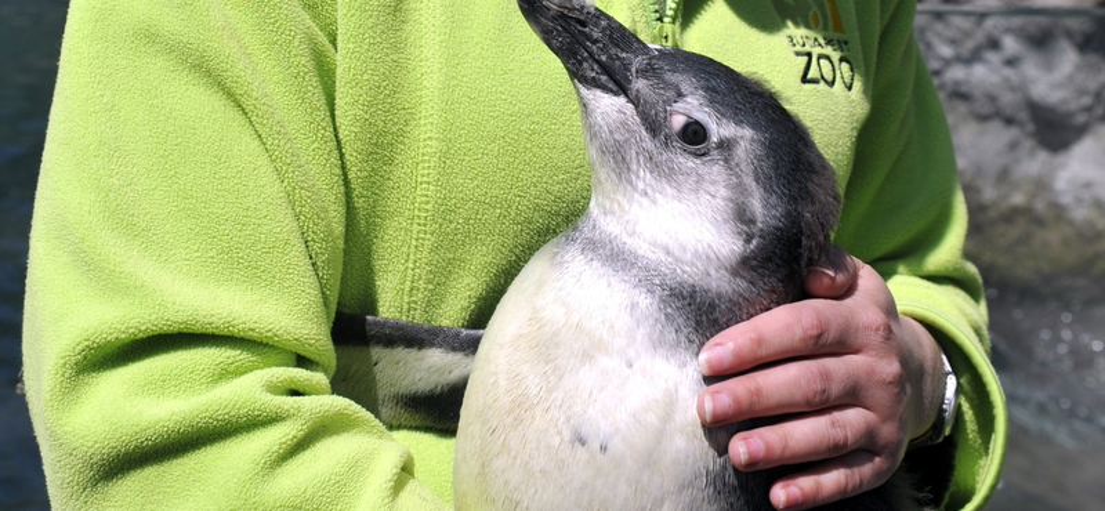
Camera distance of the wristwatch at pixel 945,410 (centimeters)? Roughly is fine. 72 cm
